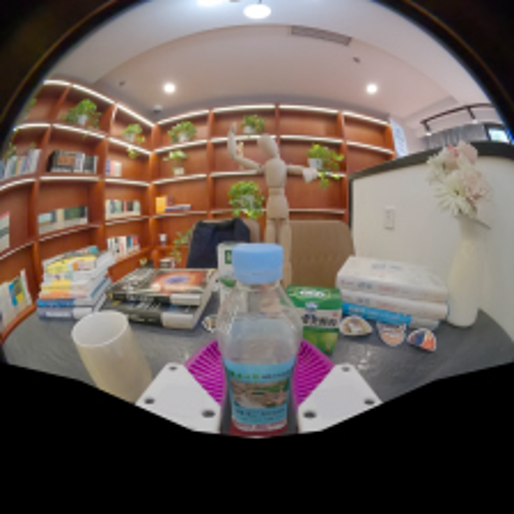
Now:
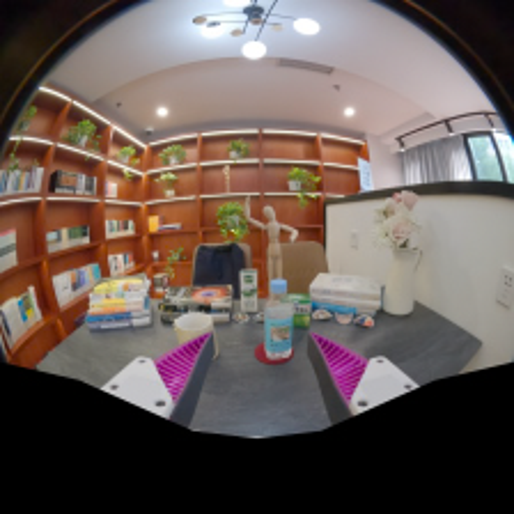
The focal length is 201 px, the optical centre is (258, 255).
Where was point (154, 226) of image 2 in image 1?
[162, 206]
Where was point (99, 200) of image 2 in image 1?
[99, 179]
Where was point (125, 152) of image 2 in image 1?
[130, 131]
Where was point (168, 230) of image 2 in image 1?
[176, 211]
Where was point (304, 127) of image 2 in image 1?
[324, 103]
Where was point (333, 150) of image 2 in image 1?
[356, 130]
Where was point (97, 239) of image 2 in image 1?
[95, 220]
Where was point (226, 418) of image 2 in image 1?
out of view
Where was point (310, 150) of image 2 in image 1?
[332, 128]
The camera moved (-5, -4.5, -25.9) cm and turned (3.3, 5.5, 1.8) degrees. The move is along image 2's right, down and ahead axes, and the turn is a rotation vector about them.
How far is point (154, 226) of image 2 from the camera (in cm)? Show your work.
Match in image 1: (162, 206)
Lens distortion: too large to triangulate
Depth by eye ≈ 243.7 cm
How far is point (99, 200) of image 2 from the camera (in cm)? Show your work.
Match in image 1: (99, 179)
Lens distortion: too large to triangulate
Depth by eye ≈ 142.8 cm
